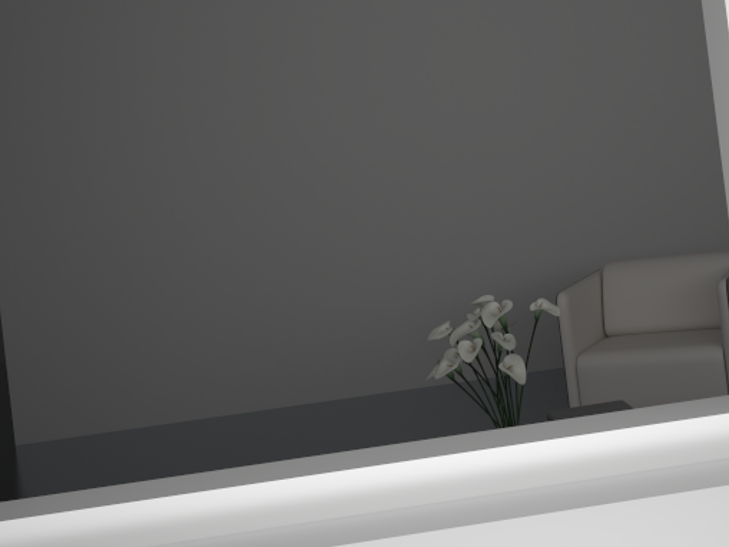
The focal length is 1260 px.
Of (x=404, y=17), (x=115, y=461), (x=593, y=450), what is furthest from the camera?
(x=404, y=17)

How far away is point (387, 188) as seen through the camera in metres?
7.35

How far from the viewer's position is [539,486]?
1.71 m

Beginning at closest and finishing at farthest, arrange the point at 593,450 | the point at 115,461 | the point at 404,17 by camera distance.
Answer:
the point at 593,450 < the point at 115,461 < the point at 404,17

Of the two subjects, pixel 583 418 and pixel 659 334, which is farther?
pixel 659 334

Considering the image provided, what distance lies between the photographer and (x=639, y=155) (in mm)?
7352

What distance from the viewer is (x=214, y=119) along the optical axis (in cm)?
731

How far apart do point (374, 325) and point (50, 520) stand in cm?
573

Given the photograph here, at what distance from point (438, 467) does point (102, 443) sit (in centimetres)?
568

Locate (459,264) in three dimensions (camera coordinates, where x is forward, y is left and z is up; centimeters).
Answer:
(739, -55, 6)

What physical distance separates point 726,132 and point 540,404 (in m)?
4.86

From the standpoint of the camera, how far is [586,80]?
24.0 feet

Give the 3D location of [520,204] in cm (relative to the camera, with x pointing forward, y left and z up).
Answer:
(737, -92, 40)

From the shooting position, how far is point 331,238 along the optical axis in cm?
737

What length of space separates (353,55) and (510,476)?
5788 mm

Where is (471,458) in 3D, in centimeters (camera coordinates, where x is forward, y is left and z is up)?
(171, -14, -24)

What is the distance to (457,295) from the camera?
741 cm

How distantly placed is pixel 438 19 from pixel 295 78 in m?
0.90

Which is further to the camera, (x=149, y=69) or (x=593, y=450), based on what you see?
(x=149, y=69)

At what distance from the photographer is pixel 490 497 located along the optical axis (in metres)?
1.70

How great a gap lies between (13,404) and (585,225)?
3.40 metres

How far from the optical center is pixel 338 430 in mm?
6593
